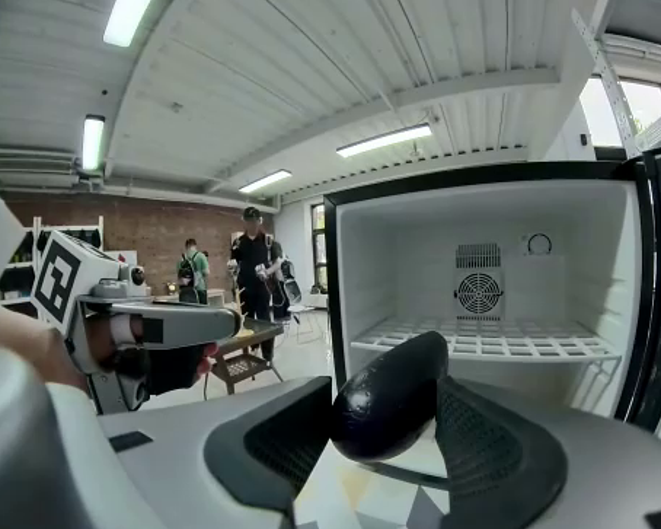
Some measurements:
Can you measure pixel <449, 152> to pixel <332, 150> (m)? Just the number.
1.92
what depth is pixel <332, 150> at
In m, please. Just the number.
3.23
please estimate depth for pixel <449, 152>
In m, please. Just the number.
3.07
